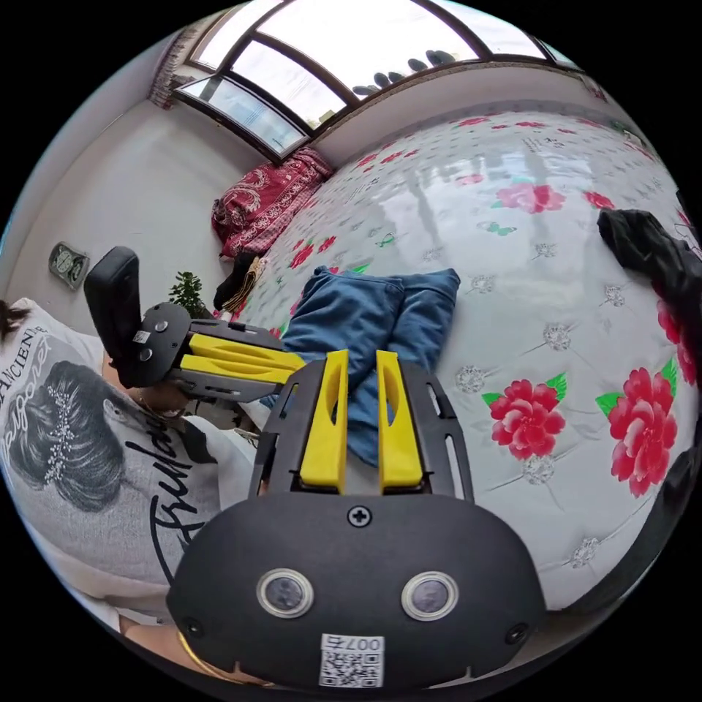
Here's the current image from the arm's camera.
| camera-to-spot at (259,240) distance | 127.9 cm |
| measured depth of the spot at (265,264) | 107.8 cm |
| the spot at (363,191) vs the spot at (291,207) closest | The spot at (363,191) |
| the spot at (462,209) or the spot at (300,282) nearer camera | The spot at (462,209) |
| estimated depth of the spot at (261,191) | 119.4 cm |
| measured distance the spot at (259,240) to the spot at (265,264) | 40.7 cm |
